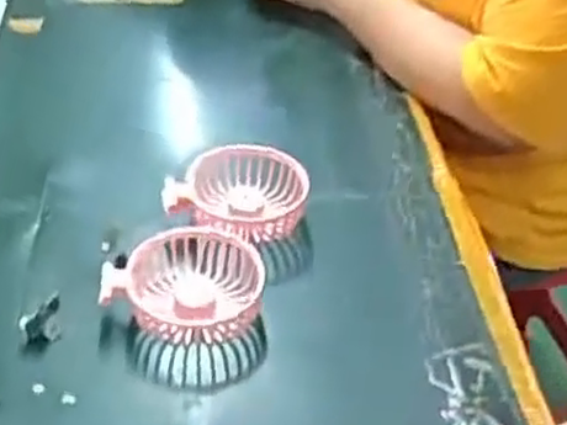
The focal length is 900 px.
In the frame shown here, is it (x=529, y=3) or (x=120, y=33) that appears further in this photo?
(x=120, y=33)

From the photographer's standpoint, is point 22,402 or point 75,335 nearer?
point 22,402

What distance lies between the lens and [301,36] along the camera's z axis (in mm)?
890

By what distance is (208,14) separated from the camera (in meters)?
0.944

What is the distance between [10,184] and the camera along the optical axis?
73.6 cm

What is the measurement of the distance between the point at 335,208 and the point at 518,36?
21.0 cm

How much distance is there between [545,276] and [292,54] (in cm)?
35.4

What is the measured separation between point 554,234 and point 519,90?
8.33 inches

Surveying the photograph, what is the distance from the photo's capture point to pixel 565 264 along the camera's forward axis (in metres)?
0.949

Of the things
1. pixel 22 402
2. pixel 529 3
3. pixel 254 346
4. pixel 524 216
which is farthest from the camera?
pixel 524 216

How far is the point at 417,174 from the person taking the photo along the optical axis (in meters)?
0.754

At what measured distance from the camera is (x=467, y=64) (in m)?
0.787

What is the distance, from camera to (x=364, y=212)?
67.8cm

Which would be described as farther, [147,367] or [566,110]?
[566,110]

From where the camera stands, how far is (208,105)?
95.0 centimetres

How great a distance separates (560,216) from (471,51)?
0.709 ft

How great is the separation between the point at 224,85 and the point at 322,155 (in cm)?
12.8

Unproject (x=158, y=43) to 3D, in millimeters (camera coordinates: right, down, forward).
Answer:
(-133, -180, 952)

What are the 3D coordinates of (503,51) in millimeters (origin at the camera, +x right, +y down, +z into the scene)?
(177, -131, 740)

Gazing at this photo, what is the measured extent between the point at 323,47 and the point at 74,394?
46.7cm

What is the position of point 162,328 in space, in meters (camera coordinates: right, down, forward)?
(-0.077, 0.073, 0.567)

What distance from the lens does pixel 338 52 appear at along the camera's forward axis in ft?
2.854

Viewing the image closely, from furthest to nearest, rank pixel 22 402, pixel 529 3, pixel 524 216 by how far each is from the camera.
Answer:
1. pixel 524 216
2. pixel 529 3
3. pixel 22 402
